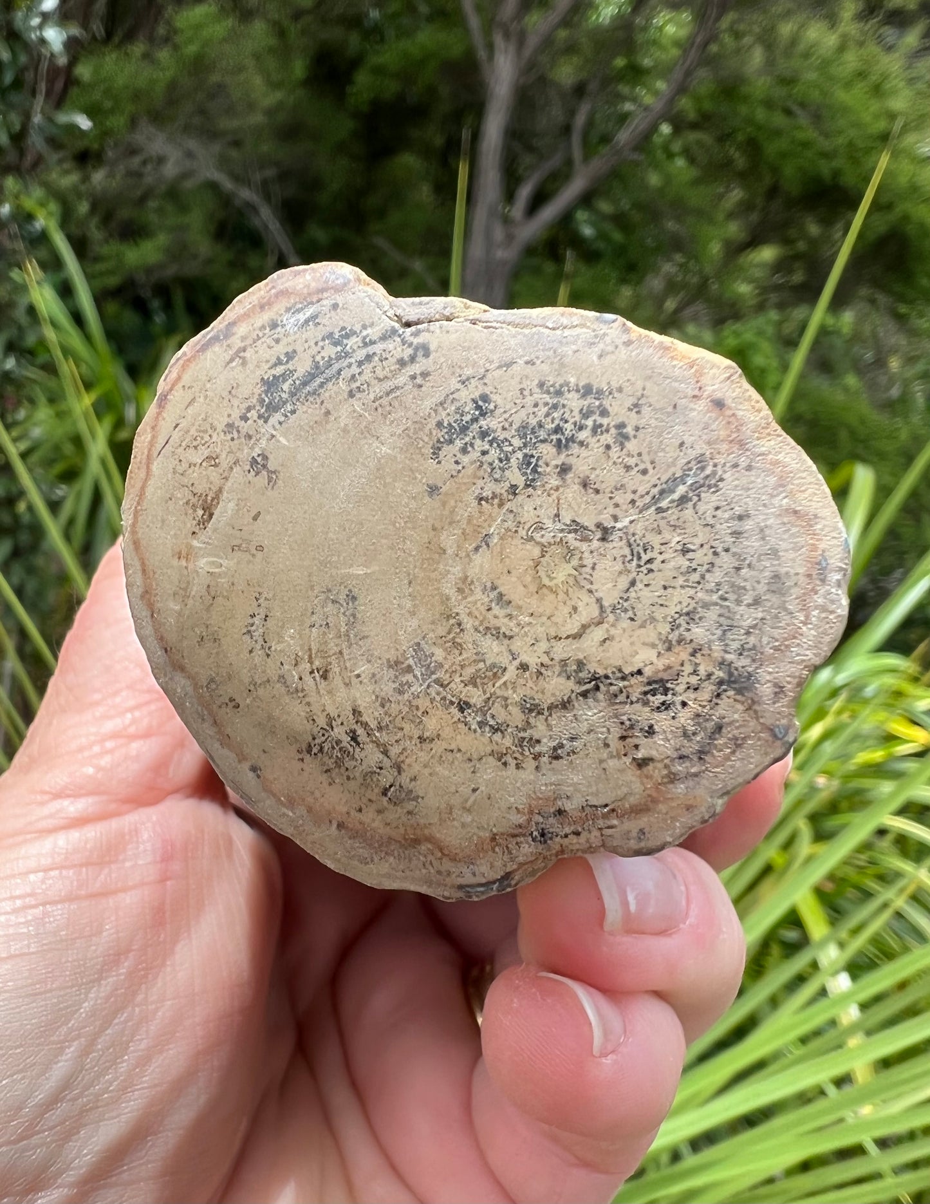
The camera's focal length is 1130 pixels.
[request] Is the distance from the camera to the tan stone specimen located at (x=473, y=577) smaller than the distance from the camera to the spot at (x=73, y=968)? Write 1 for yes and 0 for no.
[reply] 1
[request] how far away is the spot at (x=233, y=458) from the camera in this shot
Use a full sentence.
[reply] Seen from the camera, the spot at (x=233, y=458) lies at a depth of 0.132 meters.
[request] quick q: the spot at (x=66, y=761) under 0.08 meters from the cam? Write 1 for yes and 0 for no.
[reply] 0
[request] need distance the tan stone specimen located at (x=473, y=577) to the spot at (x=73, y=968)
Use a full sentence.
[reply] Measured point to point, the tan stone specimen located at (x=473, y=577) and the spot at (x=73, y=968) are 0.088 meters apart.
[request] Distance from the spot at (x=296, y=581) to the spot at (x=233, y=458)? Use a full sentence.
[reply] The actual distance between the spot at (x=233, y=458) and the spot at (x=296, y=581) is close to 0.017 meters.
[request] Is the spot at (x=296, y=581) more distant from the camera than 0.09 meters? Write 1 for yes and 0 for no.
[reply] 1
